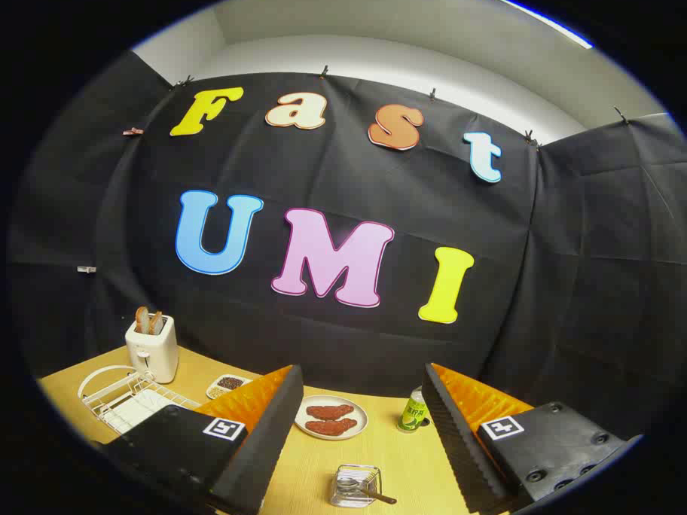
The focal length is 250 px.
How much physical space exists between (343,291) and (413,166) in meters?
0.547

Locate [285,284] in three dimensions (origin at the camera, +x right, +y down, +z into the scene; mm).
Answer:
(-185, 97, 758)

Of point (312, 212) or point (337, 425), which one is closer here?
point (337, 425)

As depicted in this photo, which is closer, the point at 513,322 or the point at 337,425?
the point at 337,425

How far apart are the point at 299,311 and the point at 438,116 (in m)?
1.008

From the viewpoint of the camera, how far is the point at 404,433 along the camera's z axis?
45.7 cm

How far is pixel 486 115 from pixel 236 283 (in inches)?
53.47

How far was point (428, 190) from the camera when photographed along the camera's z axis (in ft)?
2.608

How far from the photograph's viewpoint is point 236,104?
2.454 feet

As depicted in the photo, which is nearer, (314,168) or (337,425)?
(337,425)

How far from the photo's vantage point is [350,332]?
0.766 m

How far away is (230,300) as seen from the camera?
0.746 m

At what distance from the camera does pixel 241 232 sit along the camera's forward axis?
0.747m

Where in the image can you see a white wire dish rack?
[122, 400]

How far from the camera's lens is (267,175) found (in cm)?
75.5

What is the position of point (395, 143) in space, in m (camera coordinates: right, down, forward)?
(0.174, -0.475, 0.789)

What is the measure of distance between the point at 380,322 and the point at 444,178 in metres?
0.624

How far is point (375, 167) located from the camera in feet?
2.563

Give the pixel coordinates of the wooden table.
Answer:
[399, 471]

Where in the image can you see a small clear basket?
(354, 486)

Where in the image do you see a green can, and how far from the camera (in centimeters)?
(413,411), 45.4 centimeters
